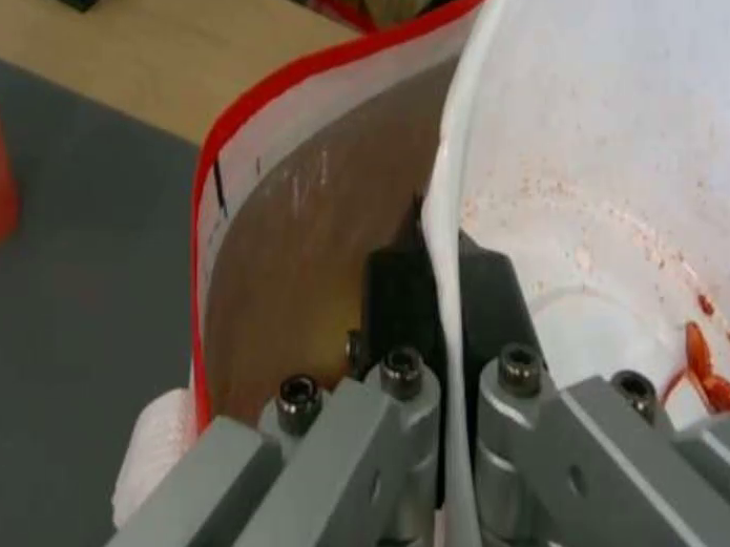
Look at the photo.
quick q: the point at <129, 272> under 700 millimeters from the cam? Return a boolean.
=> true
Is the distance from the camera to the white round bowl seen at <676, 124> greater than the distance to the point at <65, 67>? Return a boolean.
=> false
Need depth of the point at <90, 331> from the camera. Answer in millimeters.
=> It's 410 millimeters away.
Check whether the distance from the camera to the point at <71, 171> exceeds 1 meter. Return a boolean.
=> false
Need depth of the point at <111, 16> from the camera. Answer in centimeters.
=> 57.8 centimeters from the camera.
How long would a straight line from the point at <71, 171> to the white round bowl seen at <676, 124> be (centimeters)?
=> It's about 47.8 centimeters.
